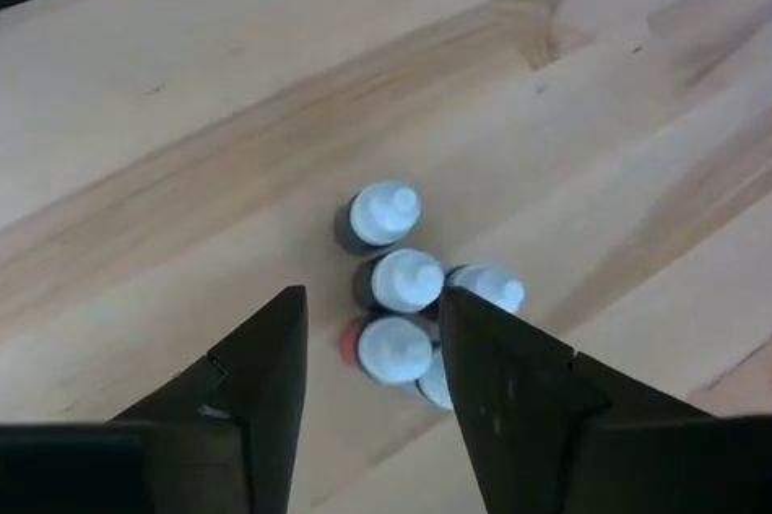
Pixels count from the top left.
> How far does the TCP still need to travel forward to reach the level of the small bottle at (386, 342)?
A: 0.033m
B: 0.023m
B: 0.023m
> How far does the TCP still need to travel forward to reach the level of the white cap at (386, 205)?
A: 0.036m
B: 0.008m
C: 0.017m
D: 0.004m
A: 0.036m
> Determine the lateral and vertical displacement of the end effector required to align it with the white cap at (386, 205) in the gripper frame.
0.003m right, 0.012m up
